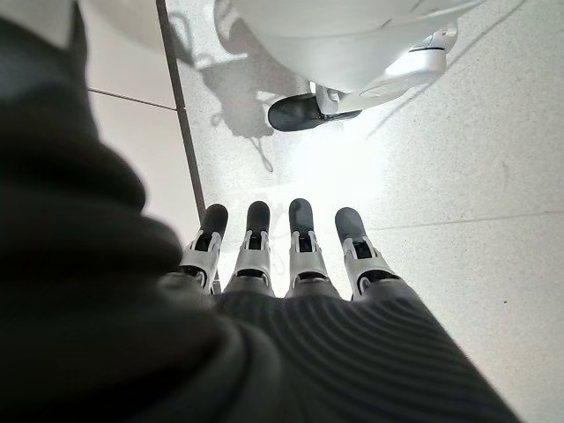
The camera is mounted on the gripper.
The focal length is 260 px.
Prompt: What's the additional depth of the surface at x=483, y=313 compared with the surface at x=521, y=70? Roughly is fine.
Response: Approximately 0.08 m.

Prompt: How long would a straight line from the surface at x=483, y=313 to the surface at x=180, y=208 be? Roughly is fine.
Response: Approximately 0.66 m.

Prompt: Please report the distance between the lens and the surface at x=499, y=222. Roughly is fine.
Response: Approximately 0.52 m.

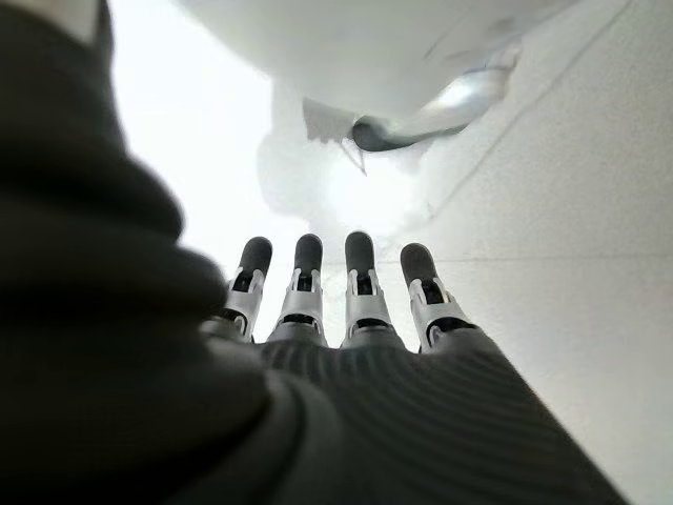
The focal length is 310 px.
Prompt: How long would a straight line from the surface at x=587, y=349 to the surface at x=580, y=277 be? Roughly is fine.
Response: Approximately 0.10 m.

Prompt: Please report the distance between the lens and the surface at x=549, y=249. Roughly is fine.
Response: Approximately 0.35 m.

